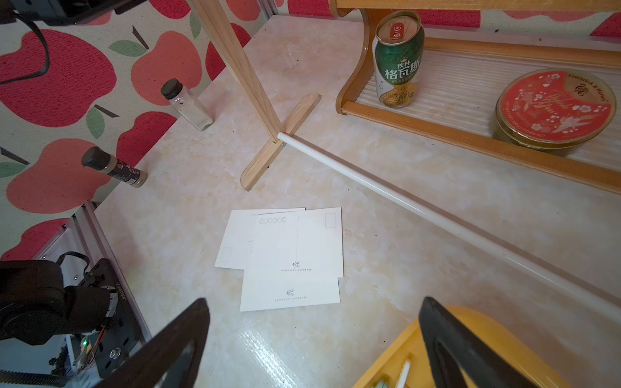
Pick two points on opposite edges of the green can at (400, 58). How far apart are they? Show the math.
Actual size ≈ 6.2 cm
Endpoints: (374, 55), (420, 61)
Apparent size = √((420 - 374)² + (61 - 55)²) = 46 px
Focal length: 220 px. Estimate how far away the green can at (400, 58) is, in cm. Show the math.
Depth = focal length × actual size / apparent size = 220 × 6.2 / 46 = 29.7 cm
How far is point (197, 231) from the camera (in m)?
0.397
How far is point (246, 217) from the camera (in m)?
0.376
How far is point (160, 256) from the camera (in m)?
0.399
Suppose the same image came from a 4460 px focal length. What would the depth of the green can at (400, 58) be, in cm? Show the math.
Depth = focal length × actual size / apparent size = 4460 × 6.2 / 46 = 601.1 cm
